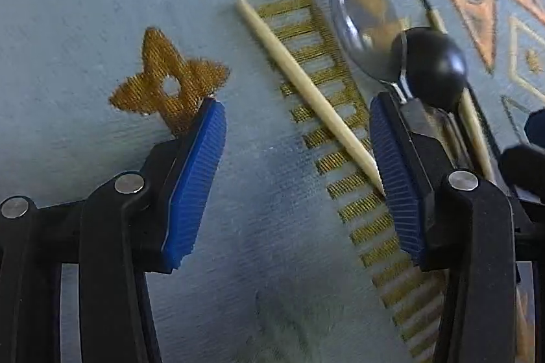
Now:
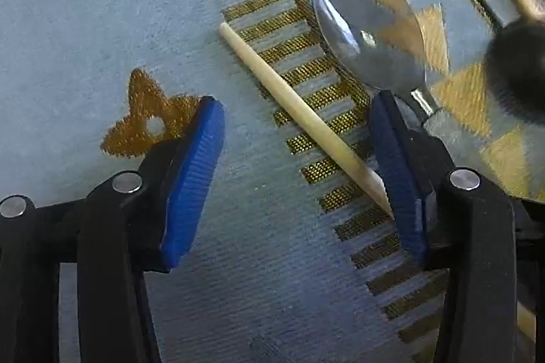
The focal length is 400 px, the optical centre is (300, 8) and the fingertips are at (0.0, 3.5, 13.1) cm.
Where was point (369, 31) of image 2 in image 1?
[367, 31]
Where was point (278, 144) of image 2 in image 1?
[283, 112]
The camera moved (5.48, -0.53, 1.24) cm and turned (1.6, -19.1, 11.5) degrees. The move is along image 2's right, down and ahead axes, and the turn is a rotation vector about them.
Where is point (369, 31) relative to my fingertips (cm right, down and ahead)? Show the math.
In image 1: (367, 31)
Lens distortion: small
Without the rotation = (367, 31) rotated by (-1.6, 19.1, -11.5) degrees = (523, 16)
Parallax in x = 523 − 369 = 154 px
Pixels from centre = 523 − 300 = 223 px
Depth = (focal length × move right − pixels from centre × move ahead) ÷ parallax = (400 × 5.48 − 223 × 1.24) ÷ 154 = (2192 − 276.52) ÷ 154 = 1915.48 ÷ 154 = 12.4 cm
Right of the camera = (x − centre x) × depth ÷ focal length = (369 − 300) × 12.4 ÷ 400 = 2.1 cm
Down from the camera = (y − centre y) × depth ÷ focal length = (31 − 8) × 12.4 ÷ 400 = 0.7 cm
From the fingertips = (right, down, depth) − fingertips = (2.1, 0.7, 12.4) − (0.0, 3.5, 13.1) = (2.1, -2.8, -0.7) cm
Between the fingers? no
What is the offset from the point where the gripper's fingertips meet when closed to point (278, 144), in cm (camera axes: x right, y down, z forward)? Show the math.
In image 1: (283, 112)
Lens distortion: small
Without the rotation = (283, 112) rotated by (-1.6, 19.1, -11.5) degrees = (443, 117)
Parallax in x = 443 − 278 = 165 px
Pixels from centre = 443 − 300 = 143 px
Depth = (focal length × move right − pixels from centre × move ahead) ÷ parallax = (400 × 5.48 − 143 × 1.24) ÷ 165 = (2192 − 177.32) ÷ 165 = 2014.68 ÷ 165 = 12.2 cm
Right of the camera ≈ -0.7 cm
Down from the camera ≈ 4.3 cm
From the fingertips = (right, down, depth) − fingertips = (-0.7, 4.3, 12.2) − (0.0, 3.5, 13.1) = (-0.7, 0.8, -0.9) cm
Between the fingers? yes
